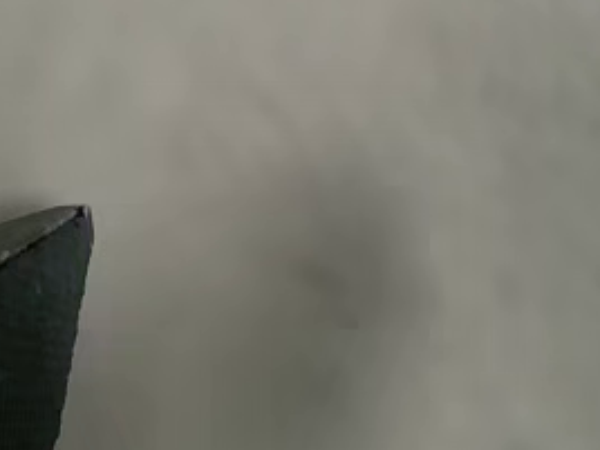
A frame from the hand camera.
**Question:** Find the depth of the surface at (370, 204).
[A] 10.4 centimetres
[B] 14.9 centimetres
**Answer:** B

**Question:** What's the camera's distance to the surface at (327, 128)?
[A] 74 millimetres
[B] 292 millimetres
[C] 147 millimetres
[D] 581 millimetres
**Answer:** C

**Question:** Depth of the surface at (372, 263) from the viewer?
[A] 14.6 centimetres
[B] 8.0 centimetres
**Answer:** A

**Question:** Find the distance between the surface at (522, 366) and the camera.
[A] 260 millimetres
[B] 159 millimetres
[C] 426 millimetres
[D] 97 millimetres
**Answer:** B

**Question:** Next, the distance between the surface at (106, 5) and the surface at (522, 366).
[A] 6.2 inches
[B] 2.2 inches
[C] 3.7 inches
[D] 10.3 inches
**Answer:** C

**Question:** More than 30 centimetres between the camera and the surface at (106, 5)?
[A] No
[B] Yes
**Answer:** A

